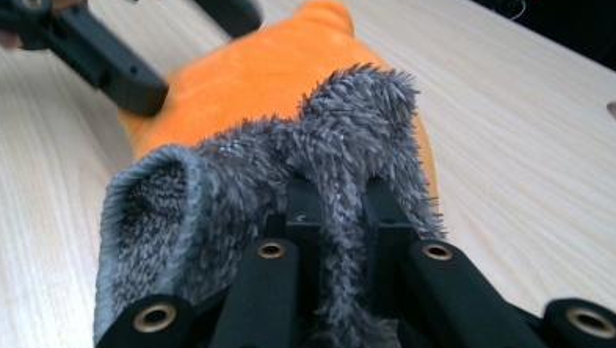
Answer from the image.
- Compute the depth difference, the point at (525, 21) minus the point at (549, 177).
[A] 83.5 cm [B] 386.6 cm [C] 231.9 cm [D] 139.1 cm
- D
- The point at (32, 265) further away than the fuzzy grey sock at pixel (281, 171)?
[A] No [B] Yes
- B
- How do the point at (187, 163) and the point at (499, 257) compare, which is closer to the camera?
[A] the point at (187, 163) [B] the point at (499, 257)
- A
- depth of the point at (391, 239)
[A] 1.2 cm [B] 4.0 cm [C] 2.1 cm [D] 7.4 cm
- D
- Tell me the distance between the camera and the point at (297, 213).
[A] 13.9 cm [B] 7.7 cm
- B
